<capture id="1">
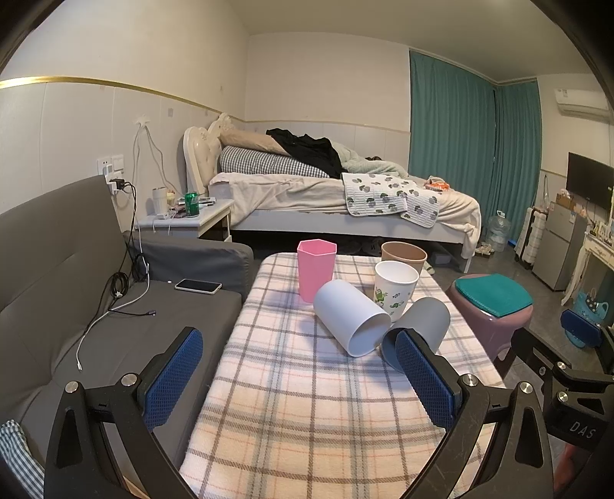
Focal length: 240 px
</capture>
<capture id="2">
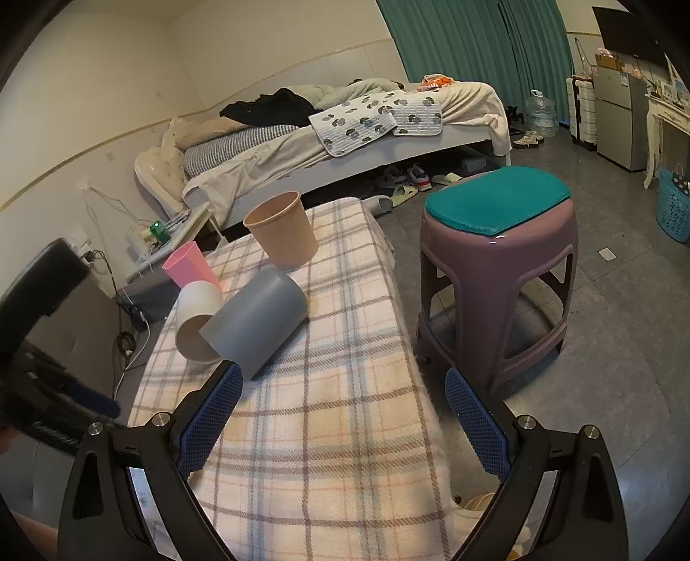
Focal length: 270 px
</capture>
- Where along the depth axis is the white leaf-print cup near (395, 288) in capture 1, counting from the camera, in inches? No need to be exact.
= 13
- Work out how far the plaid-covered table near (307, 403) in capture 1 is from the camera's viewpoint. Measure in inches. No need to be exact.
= 9
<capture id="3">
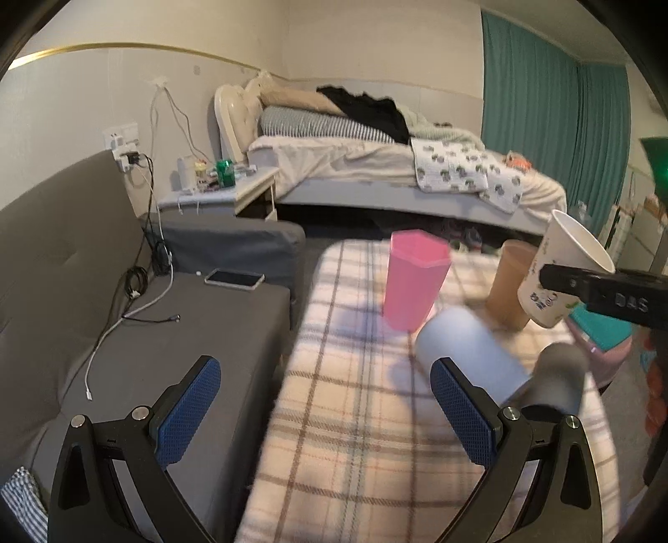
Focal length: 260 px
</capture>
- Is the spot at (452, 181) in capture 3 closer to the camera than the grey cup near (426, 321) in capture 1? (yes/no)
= no
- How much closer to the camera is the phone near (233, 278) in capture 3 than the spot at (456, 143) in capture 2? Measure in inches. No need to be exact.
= 21
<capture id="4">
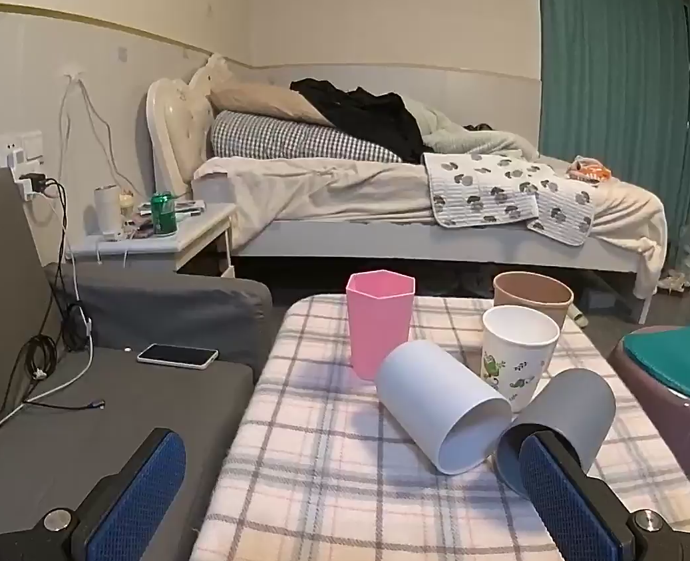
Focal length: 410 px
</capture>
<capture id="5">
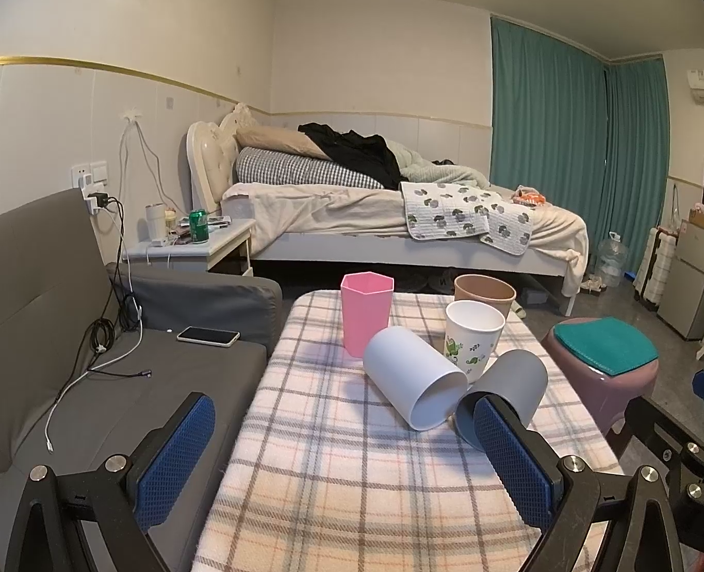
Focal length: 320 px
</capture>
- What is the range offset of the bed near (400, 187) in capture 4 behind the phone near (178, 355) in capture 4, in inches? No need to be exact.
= 26
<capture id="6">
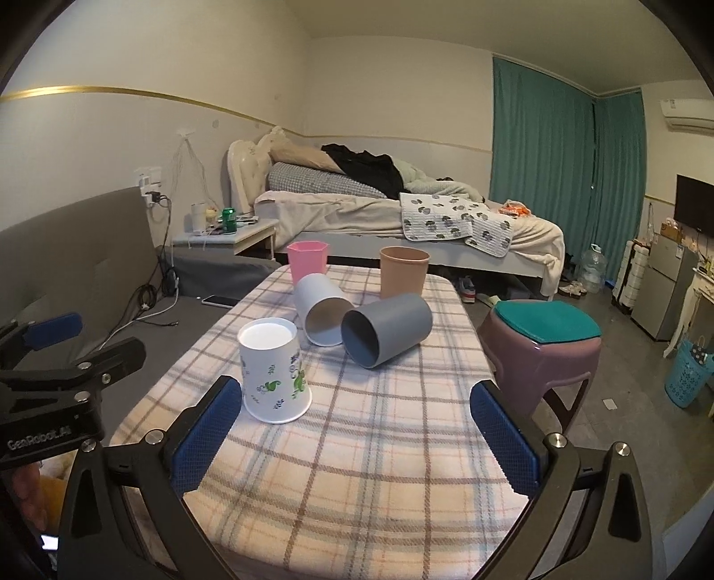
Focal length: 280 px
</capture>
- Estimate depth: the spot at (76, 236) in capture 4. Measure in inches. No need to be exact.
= 41
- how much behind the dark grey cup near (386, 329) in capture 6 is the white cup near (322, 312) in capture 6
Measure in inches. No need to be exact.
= 2
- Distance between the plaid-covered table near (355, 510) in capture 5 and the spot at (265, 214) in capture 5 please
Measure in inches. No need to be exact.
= 56
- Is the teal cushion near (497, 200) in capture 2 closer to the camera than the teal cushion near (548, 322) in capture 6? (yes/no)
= yes
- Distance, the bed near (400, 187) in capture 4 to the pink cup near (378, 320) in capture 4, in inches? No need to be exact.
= 46
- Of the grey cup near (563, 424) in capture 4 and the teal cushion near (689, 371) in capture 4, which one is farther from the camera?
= teal cushion
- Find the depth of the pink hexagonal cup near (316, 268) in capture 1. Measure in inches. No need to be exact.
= 15
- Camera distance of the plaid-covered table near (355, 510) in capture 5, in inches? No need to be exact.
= 8
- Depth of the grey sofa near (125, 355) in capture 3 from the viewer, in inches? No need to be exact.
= 18
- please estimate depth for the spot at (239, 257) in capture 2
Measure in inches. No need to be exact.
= 19
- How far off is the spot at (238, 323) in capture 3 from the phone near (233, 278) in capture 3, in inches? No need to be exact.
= 7
